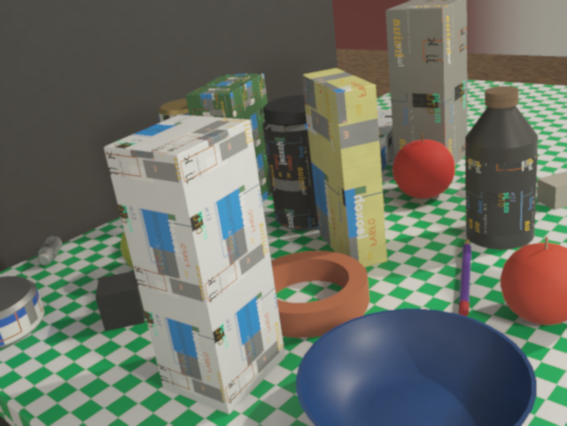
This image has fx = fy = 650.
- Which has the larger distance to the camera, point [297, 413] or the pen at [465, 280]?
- the pen at [465, 280]
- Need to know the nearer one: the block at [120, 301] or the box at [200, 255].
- the box
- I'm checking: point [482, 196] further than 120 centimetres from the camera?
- no
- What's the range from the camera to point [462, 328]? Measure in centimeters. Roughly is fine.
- 47 centimetres
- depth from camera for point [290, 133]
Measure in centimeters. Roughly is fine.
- 67 centimetres
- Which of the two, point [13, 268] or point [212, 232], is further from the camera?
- point [13, 268]
